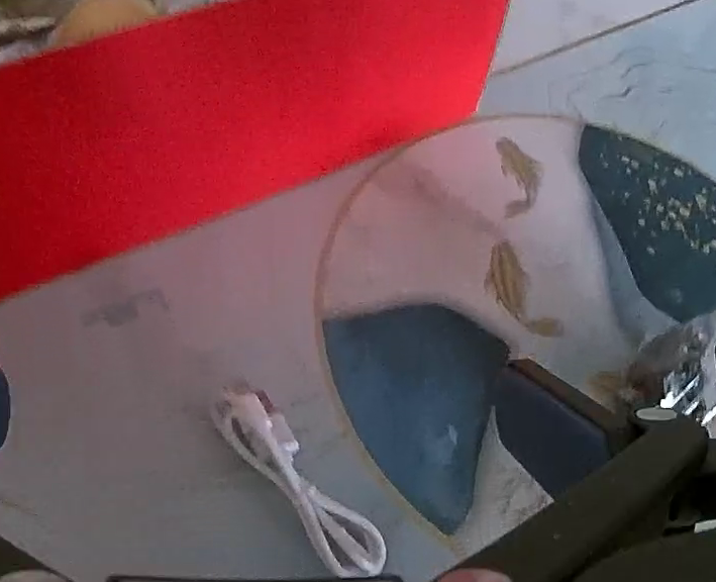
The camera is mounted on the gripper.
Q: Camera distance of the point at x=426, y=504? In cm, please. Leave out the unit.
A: 24.7
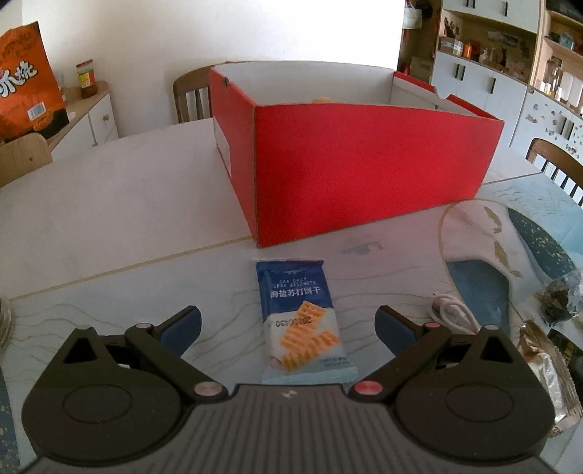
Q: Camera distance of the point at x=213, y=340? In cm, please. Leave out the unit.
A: 15.1
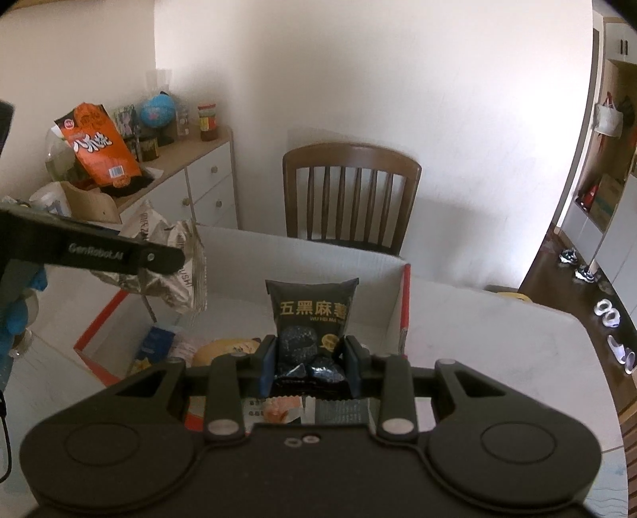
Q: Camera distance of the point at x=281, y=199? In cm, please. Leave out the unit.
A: 113.6
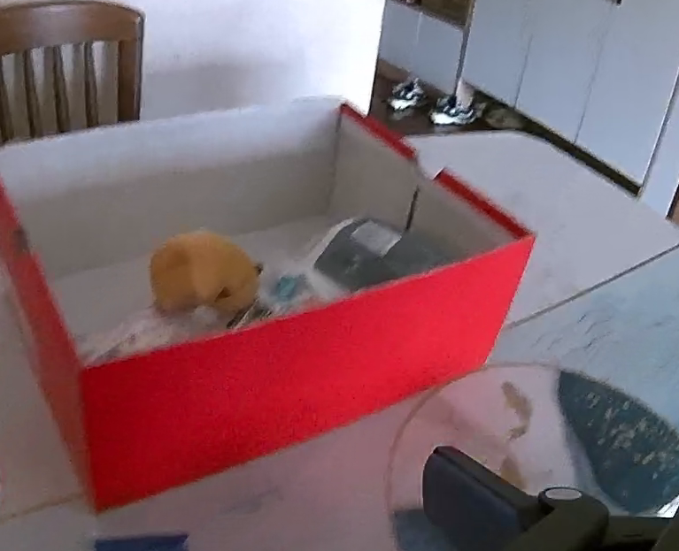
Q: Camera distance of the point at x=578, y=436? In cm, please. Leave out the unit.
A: 41.2
